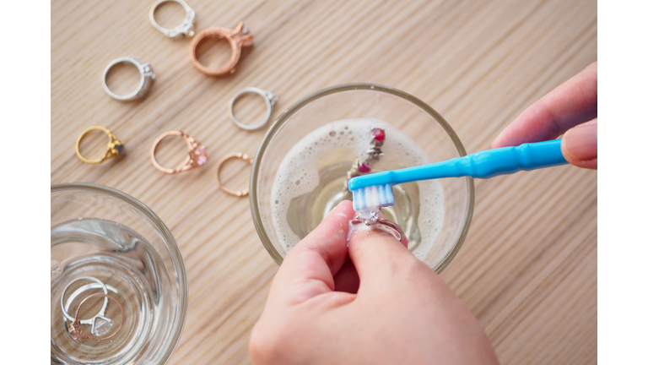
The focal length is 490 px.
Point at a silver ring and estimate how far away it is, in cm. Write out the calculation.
Position in the image: (143, 78)
Endpoints: (104, 84), (154, 73)
Size in pixels = sqrt((154 - 104)**2 + (84 - 73)**2) = 51 px
Real size ~ 2.6 cm
Depth = focal length * real size / size in pixels = 490 * 2.6 / 51 = 25.0 cm
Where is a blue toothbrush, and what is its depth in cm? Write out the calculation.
Position in the image: (455, 168)
Endpoints: (348, 188), (559, 149)
Size in pixels = sqrt((559 - 348)**2 + (188 - 149)**2) = 215 px
Real size ~ 7.5 cm
Depth = focal length * real size / size in pixels = 490 * 7.5 / 215 = 17.1 cm
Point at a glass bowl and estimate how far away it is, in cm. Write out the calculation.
Position in the image: (353, 109)
Endpoints: (260, 146), (471, 178)
Size in pixels = sqrt((471 - 260)**2 + (178 - 146)**2) = 213 px
Real size ~ 9.9 cm
Depth = focal length * real size / size in pixels = 490 * 9.9 / 213 = 22.8 cm
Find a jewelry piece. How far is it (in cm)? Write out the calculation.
Position in the image: (234, 43)
Endpoints: (194, 65), (249, 30)
Size in pixels = sqrt((249 - 194)**2 + (65 - 30)**2) = 65 px
Real size ~ 3.3 cm
Depth = focal length * real size / size in pixels = 490 * 3.3 / 65 = 24.9 cm
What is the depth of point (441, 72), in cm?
25.4
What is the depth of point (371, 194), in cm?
19.0
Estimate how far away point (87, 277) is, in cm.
23.6
